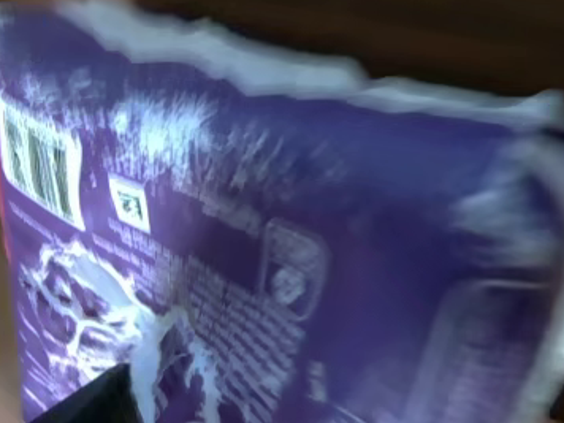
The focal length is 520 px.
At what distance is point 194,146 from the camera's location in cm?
8.4

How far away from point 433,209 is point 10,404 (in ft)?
1.496

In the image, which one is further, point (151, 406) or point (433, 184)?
point (151, 406)

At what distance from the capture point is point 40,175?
11.1cm

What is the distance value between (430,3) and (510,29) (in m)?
0.017

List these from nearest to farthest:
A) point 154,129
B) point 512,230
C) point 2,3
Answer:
point 512,230 → point 154,129 → point 2,3

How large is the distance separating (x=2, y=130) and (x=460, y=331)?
0.339 ft

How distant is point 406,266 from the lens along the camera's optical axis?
0.211 feet

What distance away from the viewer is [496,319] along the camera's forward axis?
2.45 inches

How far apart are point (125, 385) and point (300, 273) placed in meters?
0.037

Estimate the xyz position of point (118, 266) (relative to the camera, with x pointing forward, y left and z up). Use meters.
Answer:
(0.102, 0.031, -0.010)

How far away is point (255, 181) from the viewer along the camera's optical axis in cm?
7.6

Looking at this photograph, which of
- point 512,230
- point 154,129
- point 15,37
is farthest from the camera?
point 15,37

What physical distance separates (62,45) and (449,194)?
8.6cm

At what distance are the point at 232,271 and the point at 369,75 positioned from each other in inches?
2.29

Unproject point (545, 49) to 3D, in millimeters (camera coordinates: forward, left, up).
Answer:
(89, -48, 30)

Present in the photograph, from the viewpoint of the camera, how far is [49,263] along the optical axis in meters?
0.116

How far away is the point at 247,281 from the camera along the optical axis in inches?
3.16

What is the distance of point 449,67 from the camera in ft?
0.334

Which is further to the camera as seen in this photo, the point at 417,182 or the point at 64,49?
the point at 64,49

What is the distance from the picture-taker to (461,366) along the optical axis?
0.066 metres

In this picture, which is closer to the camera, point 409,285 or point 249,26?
point 409,285

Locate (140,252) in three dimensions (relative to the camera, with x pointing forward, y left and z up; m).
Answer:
(0.097, 0.025, -0.007)
